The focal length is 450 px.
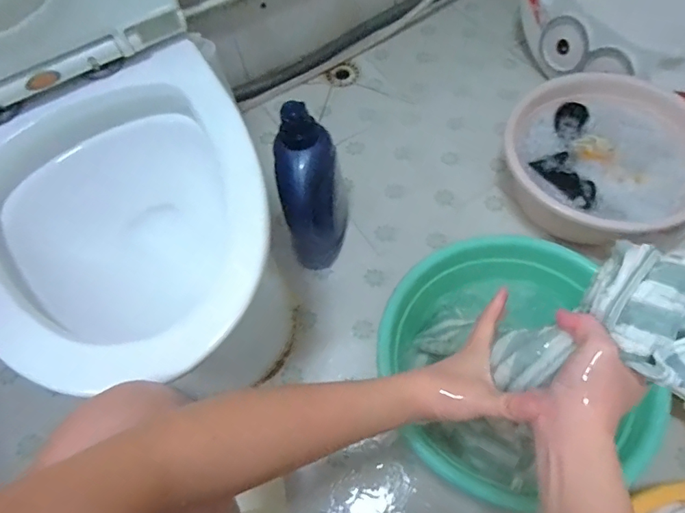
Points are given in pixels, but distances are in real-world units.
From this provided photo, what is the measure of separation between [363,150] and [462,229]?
0.941 ft

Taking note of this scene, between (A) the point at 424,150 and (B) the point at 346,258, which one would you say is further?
(A) the point at 424,150

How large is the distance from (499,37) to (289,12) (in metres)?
0.531

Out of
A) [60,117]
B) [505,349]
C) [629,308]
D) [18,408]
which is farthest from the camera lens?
[18,408]

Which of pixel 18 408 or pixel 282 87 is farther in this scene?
pixel 282 87

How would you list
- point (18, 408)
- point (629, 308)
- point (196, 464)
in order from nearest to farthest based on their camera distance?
point (196, 464) < point (629, 308) < point (18, 408)

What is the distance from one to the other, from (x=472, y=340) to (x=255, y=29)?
2.990 ft

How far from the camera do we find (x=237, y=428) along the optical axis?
313 mm

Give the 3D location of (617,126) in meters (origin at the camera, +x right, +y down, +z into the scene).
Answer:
(0.527, -0.249, 0.852)

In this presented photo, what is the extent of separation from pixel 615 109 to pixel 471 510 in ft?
2.525

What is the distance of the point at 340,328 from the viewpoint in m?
0.818

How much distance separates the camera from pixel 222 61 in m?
1.032

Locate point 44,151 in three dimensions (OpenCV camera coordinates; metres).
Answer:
(-0.397, -0.140, 0.603)

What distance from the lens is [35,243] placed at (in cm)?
59.7

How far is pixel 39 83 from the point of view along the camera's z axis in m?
0.569

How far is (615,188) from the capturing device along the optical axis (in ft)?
2.647

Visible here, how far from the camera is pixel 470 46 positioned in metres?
1.142

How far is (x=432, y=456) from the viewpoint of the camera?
661 mm

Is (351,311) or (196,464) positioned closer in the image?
(196,464)

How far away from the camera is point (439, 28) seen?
46.21 inches

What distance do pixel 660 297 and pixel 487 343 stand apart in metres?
0.147

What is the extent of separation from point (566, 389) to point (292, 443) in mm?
204

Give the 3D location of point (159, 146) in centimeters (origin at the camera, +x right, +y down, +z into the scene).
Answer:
(-27.0, -16.2, 66.5)
